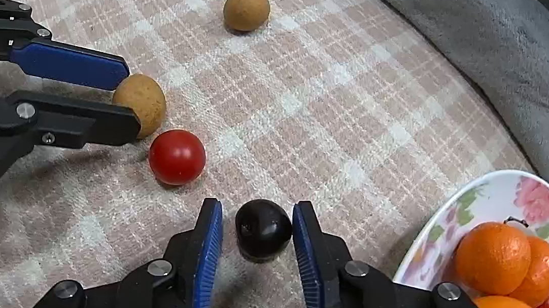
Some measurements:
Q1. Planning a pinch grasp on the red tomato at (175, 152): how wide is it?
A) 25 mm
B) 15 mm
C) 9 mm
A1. A

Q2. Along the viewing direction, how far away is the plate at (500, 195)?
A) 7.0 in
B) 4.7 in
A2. B

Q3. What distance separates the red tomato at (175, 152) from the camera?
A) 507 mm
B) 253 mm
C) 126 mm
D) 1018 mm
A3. C

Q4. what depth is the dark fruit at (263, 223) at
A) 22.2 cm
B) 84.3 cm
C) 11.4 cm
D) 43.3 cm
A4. C

